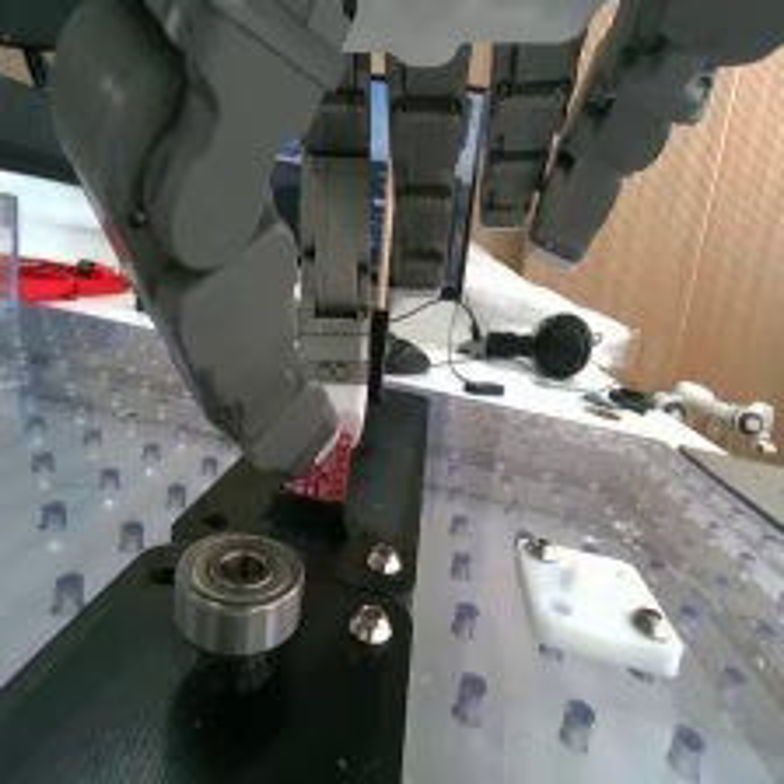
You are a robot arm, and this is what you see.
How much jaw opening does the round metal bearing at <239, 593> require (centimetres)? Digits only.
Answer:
2.2
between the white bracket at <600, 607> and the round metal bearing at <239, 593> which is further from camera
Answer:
white bracket
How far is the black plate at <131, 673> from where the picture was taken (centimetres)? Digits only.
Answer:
8.8
